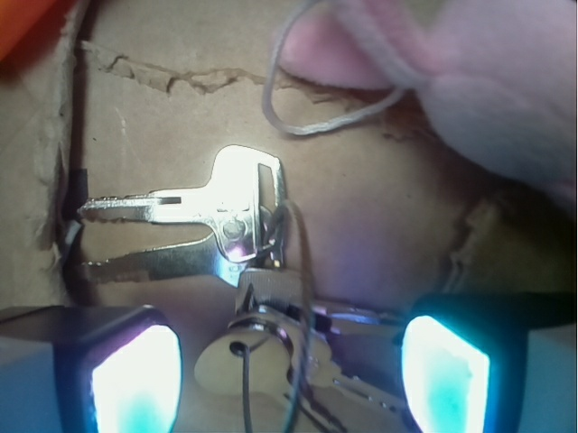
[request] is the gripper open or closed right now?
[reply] open, with a gap between the fingers
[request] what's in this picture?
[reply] a bunch of metal keys lies on worn brown cardboard between two glowing gripper fingers, with a soft pink and pale item with a string loop at the top right.
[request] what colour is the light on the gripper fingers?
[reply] it's a bright bluish-white, close to cyan.
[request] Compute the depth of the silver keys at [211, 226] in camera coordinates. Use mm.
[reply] 79 millimetres.
